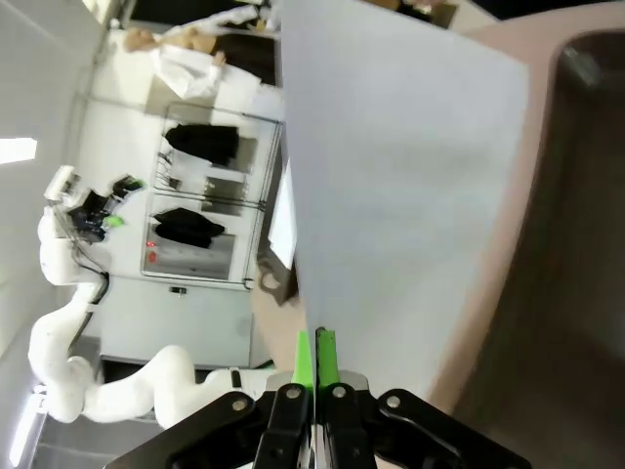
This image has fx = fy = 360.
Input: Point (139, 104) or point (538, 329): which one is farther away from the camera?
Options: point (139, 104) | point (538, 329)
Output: point (139, 104)
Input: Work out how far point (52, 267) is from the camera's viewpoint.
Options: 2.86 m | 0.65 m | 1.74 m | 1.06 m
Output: 0.65 m
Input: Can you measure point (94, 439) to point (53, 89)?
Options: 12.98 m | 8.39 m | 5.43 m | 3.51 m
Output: 3.51 m
